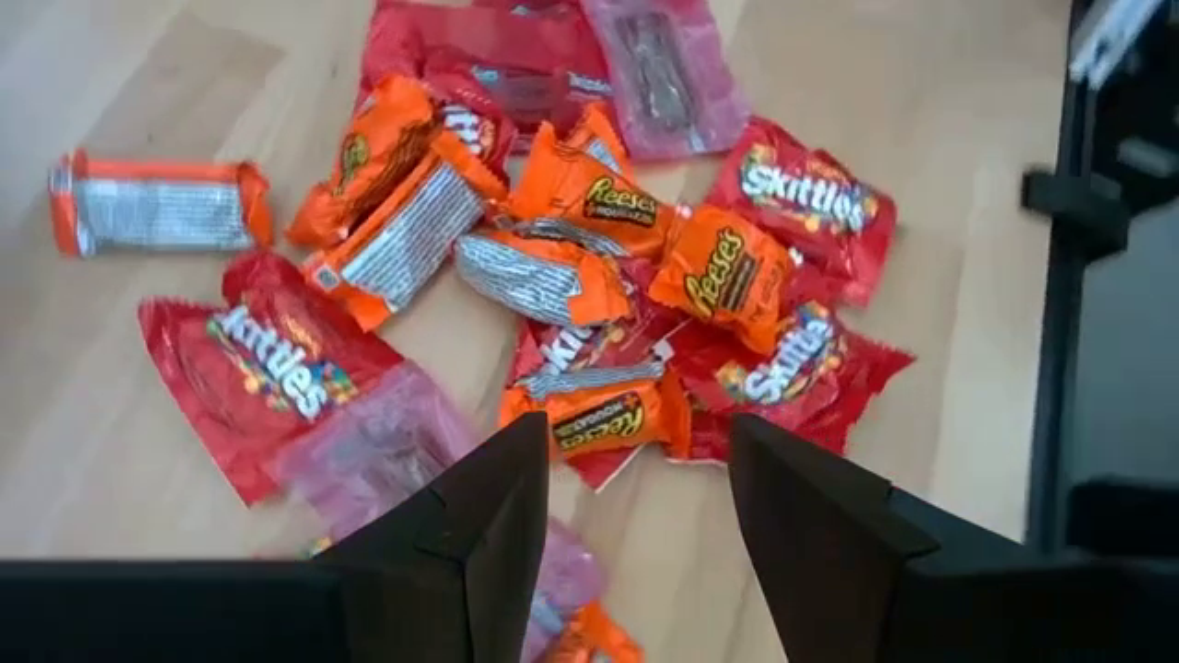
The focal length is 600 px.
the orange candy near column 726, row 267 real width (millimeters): 49
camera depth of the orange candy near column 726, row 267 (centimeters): 24.2
